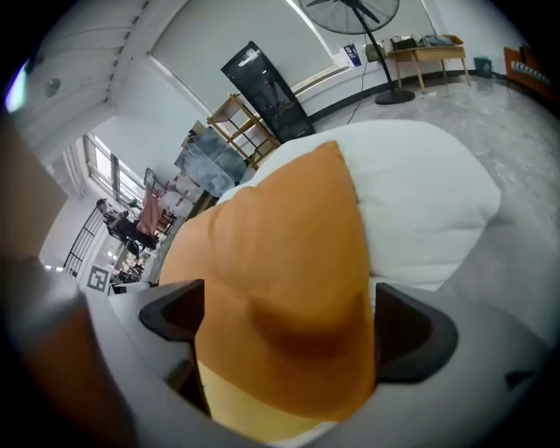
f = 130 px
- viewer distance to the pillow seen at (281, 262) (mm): 128
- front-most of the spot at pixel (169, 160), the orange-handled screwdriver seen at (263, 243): Not in the image.
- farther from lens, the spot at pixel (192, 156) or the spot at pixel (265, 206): spot at pixel (192, 156)
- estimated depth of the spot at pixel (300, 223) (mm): 142
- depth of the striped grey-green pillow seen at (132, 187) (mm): Not found.
